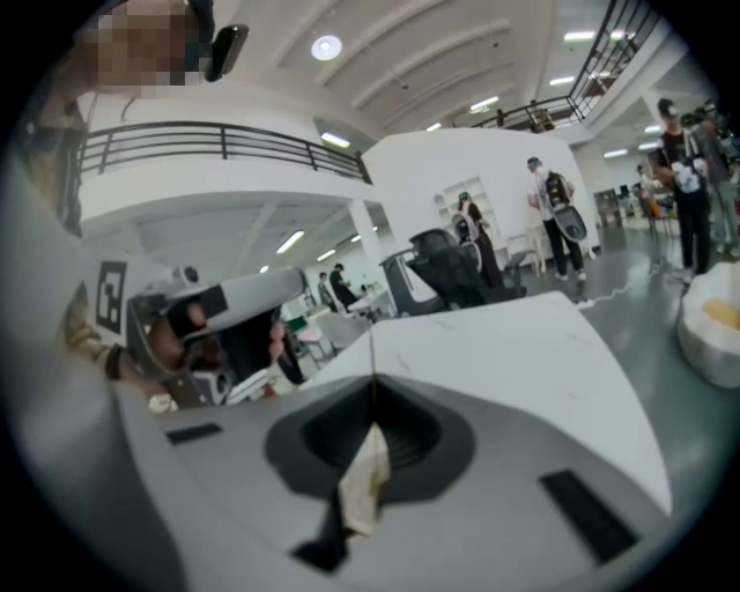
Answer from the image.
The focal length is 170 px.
Say how far pixel (x=390, y=195) is from pixel (x=387, y=201).
A: 0.02 metres
B: 0.07 metres
C: 0.13 metres
D: 0.03 metres
C
Say how far pixel (x=327, y=221) is from pixel (x=487, y=155).
A: 3.67 metres
B: 7.83 metres
A
Say how far pixel (x=430, y=178) is from pixel (x=495, y=177).
A: 1.17 metres
B: 4.46 metres
C: 2.29 metres
A
Looking at this photo, what's the depth of pixel (x=430, y=178)?
A: 5.97 metres
B: 2.87 metres
B
Work out whether pixel (x=487, y=155) or pixel (x=390, y=195) is the more distant one.
A: pixel (x=487, y=155)
B: pixel (x=390, y=195)
B
